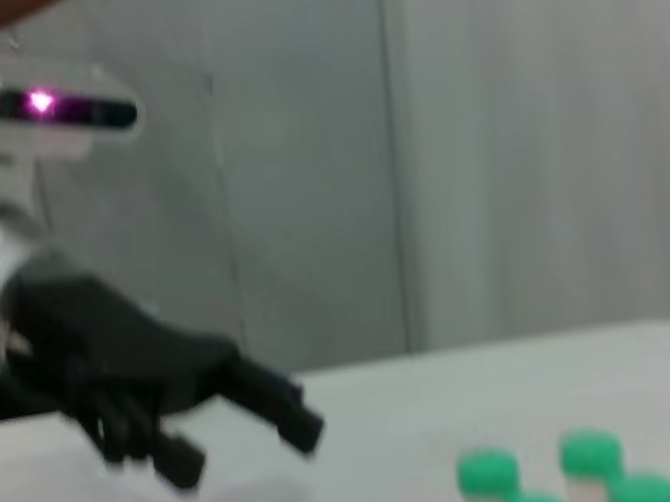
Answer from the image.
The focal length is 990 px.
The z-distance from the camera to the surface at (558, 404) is 0.7 m.
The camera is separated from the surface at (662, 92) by 1.1 m.
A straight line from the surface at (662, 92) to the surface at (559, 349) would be 0.4 m long.
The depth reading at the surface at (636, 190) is 1.2 m.
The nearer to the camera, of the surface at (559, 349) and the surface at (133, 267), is the surface at (559, 349).
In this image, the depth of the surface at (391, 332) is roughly 2.2 m.
